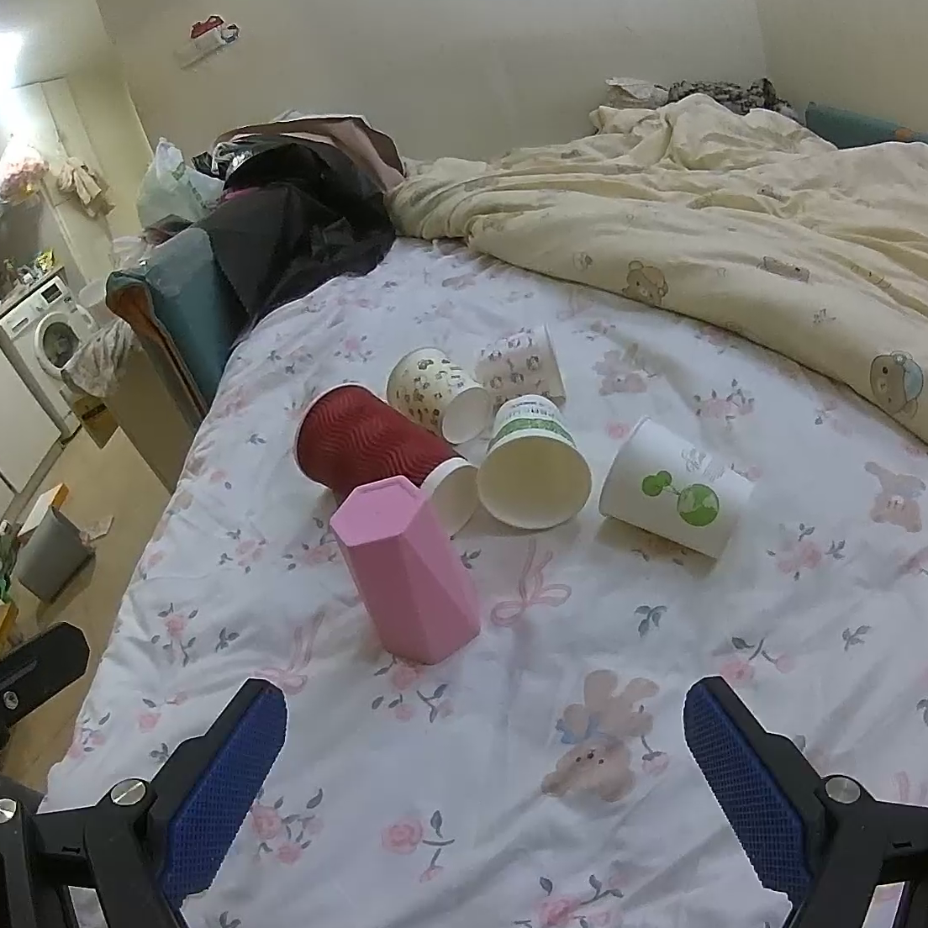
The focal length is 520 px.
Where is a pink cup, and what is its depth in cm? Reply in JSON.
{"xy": [413, 585], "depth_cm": 26.3}
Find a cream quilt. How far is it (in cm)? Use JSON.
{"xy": [885, 266], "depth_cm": 39.4}
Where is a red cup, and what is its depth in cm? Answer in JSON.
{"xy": [353, 441], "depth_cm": 34.9}
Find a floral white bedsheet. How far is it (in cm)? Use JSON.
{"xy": [419, 908], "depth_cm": 19.2}
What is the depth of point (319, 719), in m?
0.28
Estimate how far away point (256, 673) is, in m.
0.31
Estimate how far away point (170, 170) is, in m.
0.80
